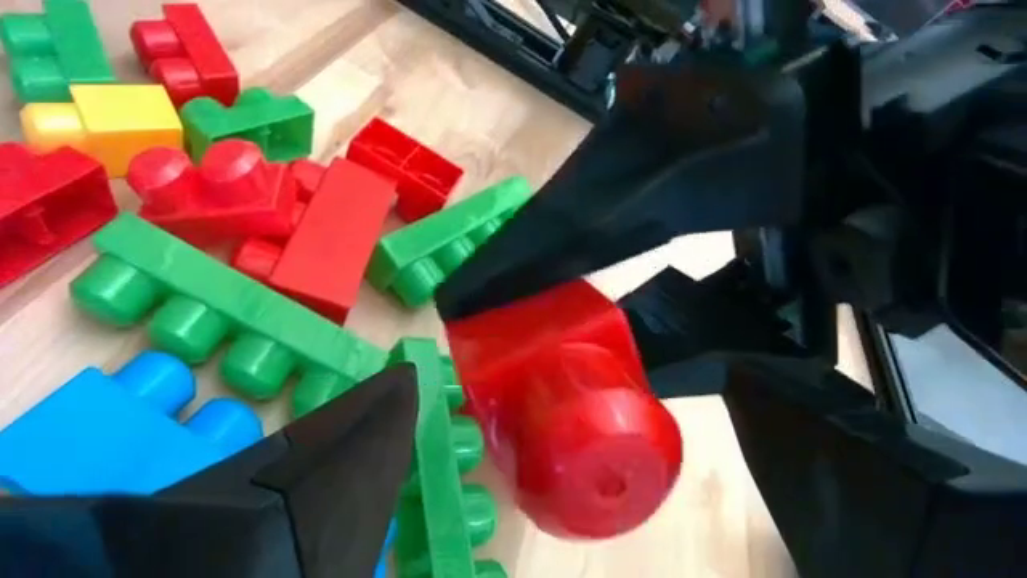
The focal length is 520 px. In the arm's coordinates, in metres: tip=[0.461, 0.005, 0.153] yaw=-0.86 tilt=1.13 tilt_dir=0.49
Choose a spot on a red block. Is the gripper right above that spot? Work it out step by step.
Red block: at (583, 435)
Where the gripper would land: (567, 381)
Offset right in the image ≈ -0.005 m (measured parallel to the ground, though from here the point appears right of the landing spot)
Offset up in the image ≈ -0.020 m
Image right, in the arm's axes = (cos(yaw), sin(yaw)) = (cos(-0.86), sin(-0.86)) = (0.652, -0.758)
Image up, in the arm's axes = (-sin(yaw), cos(yaw)) = (0.758, 0.652)
Move = offset right × image right + offset up × image up = -0.005 × (0.652, -0.758) + (-0.020) × (0.758, 0.652) = (-0.018, -0.009) m
Goal = tip + move = (0.461, 0.005) + (-0.018, -0.009) = (0.443, -0.004) m
Length of the move = √((-0.018)² + (-0.009)²) = 0.02012 m
Lined up (within 0.02 m)? 0.02012 ≥ 0.02, so no
